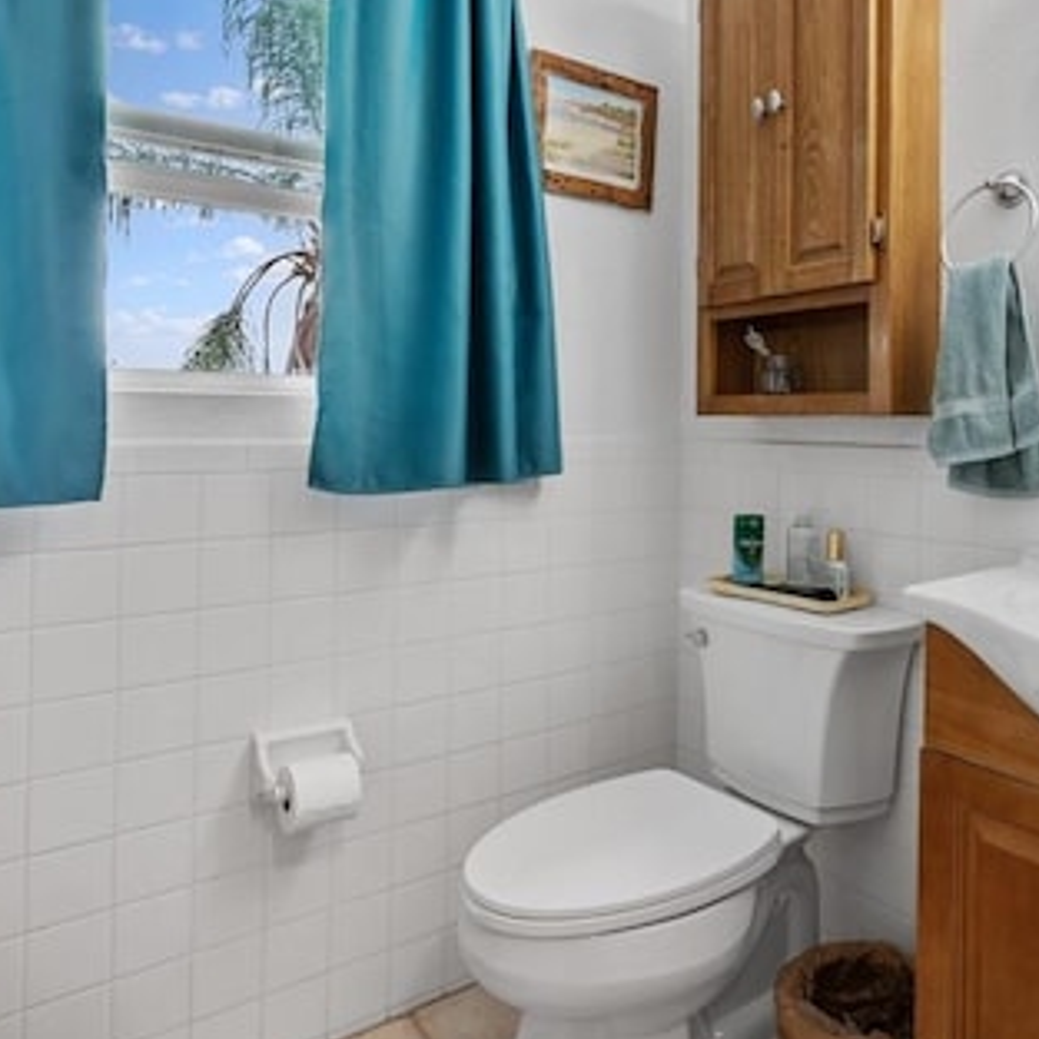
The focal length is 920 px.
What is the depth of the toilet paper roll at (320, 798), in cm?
147.9
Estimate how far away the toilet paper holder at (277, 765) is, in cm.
153.9
